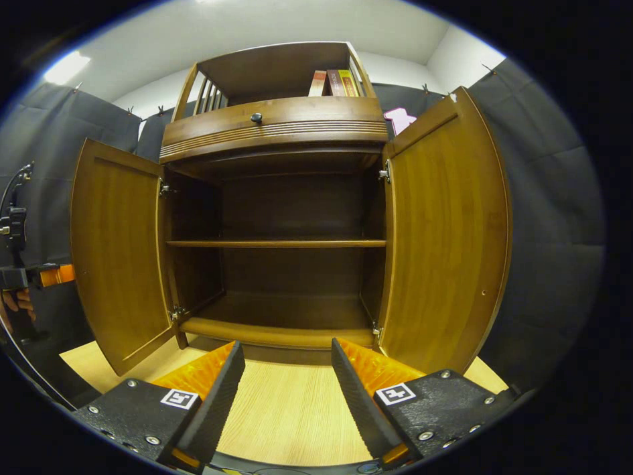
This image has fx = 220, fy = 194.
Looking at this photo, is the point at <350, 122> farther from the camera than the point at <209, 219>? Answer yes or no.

no

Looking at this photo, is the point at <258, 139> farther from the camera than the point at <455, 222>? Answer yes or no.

yes

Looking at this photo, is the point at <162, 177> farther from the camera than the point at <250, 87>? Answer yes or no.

no

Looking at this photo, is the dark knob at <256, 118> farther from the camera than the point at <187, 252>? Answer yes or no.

no

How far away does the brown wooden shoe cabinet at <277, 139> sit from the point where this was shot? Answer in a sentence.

I'd say 0.431 meters.

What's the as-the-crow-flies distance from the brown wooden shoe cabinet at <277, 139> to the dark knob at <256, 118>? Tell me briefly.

About 0.081 meters, straight-line.

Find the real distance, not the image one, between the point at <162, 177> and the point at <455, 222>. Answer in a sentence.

It's about 0.657 meters.

